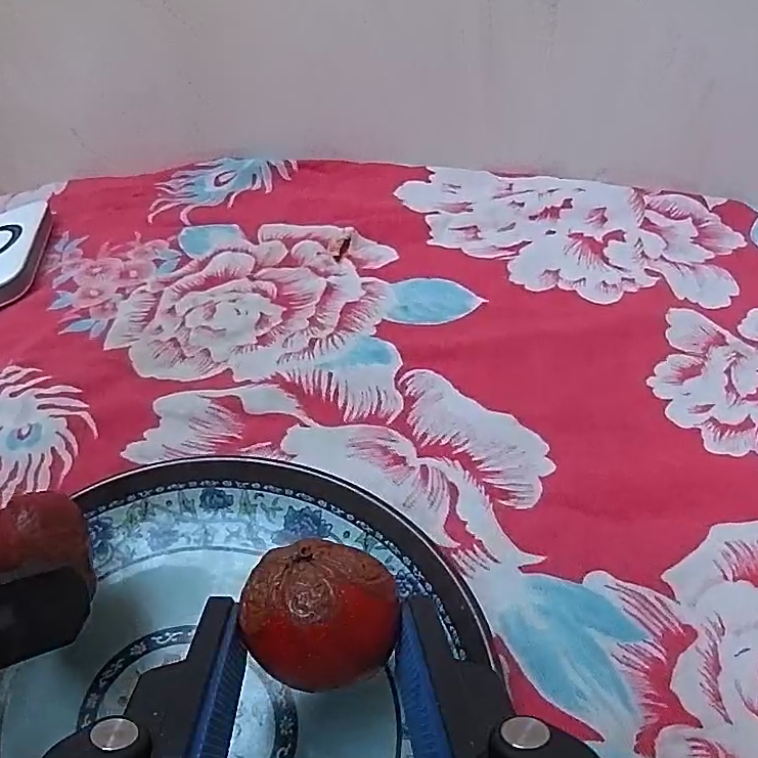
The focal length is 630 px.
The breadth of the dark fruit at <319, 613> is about 29 mm.
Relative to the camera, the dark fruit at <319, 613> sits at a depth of 106 mm.
